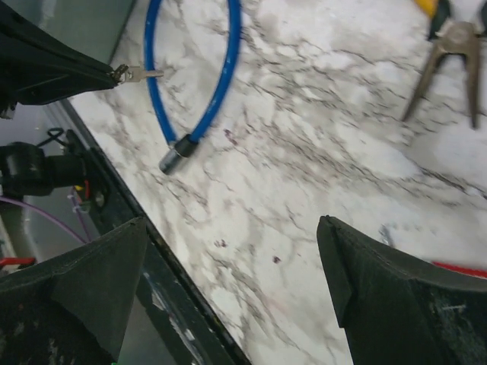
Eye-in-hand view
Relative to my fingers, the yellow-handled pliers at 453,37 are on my right.
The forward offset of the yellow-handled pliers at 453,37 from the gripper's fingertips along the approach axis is 4.5 inches.
